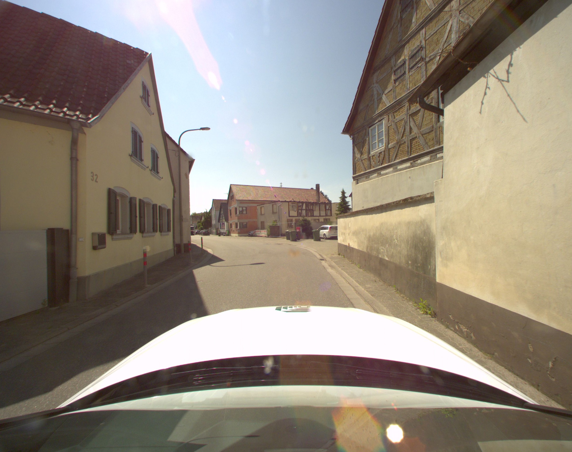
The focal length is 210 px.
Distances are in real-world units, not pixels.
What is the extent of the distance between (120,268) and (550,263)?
27.9 ft

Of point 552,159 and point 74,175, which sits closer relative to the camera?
point 552,159

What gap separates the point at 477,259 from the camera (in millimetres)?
2405

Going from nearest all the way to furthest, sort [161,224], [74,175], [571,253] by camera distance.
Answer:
[571,253] < [74,175] < [161,224]

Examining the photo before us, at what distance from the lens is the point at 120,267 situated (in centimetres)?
632

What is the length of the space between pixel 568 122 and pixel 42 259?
7520 millimetres

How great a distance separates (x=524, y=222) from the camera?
1900 millimetres

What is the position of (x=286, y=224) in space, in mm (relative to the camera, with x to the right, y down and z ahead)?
(-481, -31, 32437)

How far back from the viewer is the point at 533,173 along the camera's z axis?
1814 millimetres

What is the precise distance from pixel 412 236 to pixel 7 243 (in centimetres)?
716

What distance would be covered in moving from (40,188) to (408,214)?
7.56m

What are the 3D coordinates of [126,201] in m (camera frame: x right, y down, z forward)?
(-5.33, -0.75, 6.98)

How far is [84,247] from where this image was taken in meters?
4.84

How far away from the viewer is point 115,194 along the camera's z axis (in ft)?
20.0

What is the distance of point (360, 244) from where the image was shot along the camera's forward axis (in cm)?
728

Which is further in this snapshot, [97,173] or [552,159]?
[97,173]

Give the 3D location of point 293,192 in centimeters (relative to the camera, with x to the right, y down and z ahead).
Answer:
(71, -727, 4950)

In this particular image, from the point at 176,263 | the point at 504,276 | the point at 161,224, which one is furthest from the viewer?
the point at 161,224

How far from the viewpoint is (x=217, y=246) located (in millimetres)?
17905

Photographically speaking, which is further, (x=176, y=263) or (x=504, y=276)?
(x=176, y=263)

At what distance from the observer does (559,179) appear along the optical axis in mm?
1633

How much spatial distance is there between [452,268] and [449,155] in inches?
57.9

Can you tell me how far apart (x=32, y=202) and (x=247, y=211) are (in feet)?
124
